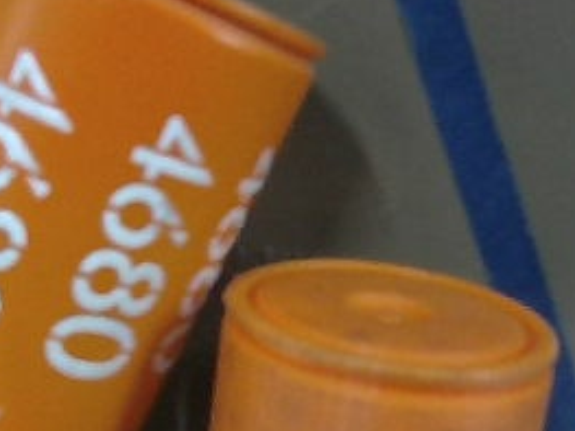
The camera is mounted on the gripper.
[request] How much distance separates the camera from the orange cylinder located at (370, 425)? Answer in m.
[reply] 0.124
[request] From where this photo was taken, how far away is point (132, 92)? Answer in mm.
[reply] 120
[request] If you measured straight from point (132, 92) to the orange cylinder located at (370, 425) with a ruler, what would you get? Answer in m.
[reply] 0.049
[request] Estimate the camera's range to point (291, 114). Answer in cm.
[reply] 13.7
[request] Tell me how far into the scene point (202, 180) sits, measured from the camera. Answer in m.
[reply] 0.127
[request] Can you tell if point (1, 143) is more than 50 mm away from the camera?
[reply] yes
